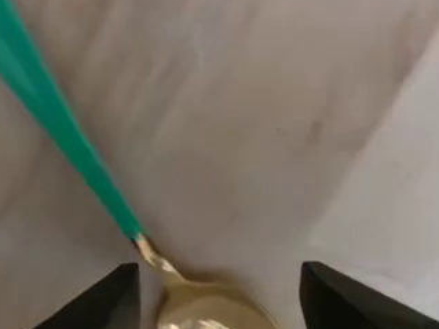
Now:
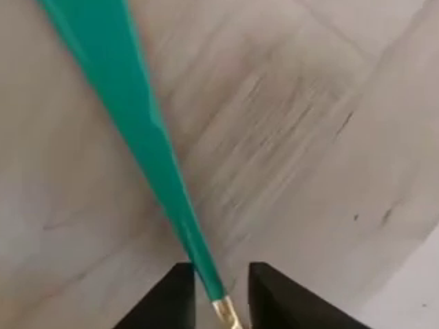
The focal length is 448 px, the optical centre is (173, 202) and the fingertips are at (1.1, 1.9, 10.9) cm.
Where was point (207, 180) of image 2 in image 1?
[102, 108]
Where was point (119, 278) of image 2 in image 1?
[31, 226]
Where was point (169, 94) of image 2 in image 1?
[38, 12]
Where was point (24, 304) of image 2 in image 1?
out of view
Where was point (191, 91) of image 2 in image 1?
[62, 2]
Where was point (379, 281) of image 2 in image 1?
[322, 202]
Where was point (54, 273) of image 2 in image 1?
out of view
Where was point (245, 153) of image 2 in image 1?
[139, 69]
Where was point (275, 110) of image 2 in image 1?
[164, 14]
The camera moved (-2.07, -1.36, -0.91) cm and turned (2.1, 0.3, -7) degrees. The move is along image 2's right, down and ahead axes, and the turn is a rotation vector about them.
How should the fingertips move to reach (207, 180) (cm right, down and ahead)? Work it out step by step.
Same point in image 1: (102, 108)
Lens distortion: small
With the camera's turn undone = (102, 108) rotated by (-2.1, -0.3, 7) degrees = (111, 117)
Shift in x = 111 - 207 = -96 px
Pixels from centre = 111 - 173 = -62 px
Depth = (focal length * move right - pixels from centre * move ahead) / shift = (448 * (-2.07) - (-62) * (-0.91)) / (-96) = (-927.36 - 56.42) / (-96) = -983.78 / (-96) = 10.2 cm
Right of the camera = (x - centre x) * depth / focal length = (207 - 173) * 10.2 / 448 = 0.8 cm
Down from the camera = (y - centre y) * depth / focal length = (180 - 202) * 10.2 / 448 = -0.5 cm
Offset = (right, down, depth) - fingertips = (0.8, -0.5, 10.2) - (1.1, 1.9, 10.9) = (-0.3, -2.4, -0.7) cm
Between the fingers? no
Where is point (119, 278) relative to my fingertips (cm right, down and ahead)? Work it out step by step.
Same point in image 1: (31, 226)
Lens distortion: small
With the camera's turn undone = (31, 226) rotated by (-2.1, -0.3, 7) degrees = (25, 225)
Shift in x = 25 - 119 = -94 px
Pixels from centre = 25 - 173 = -148 px
Depth = (focal length * move right - pixels from centre * move ahead) / shift = (448 * (-2.07) - (-148) * (-0.91)) / (-94) = (-927.36 - 134.68) / (-94) = -1062.04 / (-94) = 11.3 cm
Right of the camera = (x - centre x) * depth / focal length = (119 - 173) * 11.3 / 448 = -1.4 cm
Down from the camera = (y - centre y) * depth / focal length = (278 - 202) * 11.3 / 448 = 1.9 cm
Offset = (right, down, depth) - fingertips = (-1.4, 1.9, 11.3) - (1.1, 1.9, 10.9) = (-2.5, 0.0, 0.4) cm
Between the fingers? maybe
